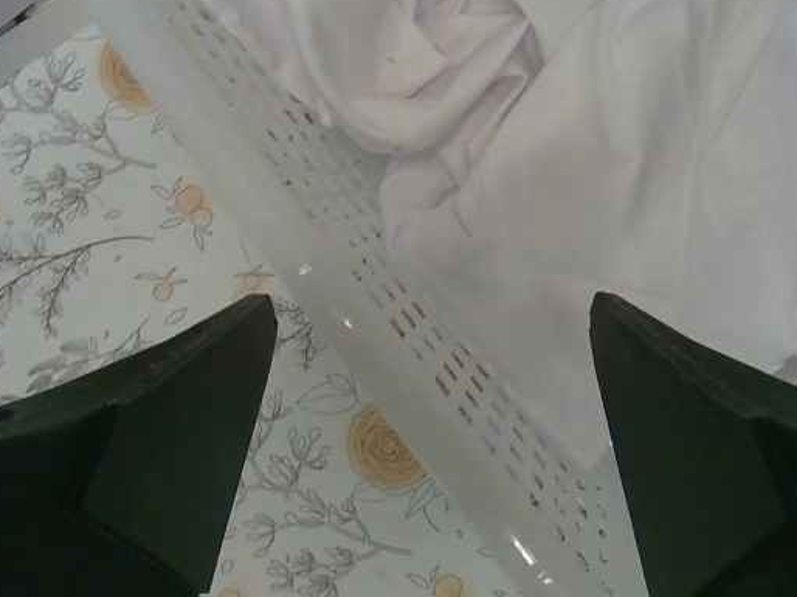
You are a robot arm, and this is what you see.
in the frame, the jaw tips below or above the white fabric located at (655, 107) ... below
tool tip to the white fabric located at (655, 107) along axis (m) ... 0.084
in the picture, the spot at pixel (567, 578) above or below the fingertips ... below
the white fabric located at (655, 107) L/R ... right
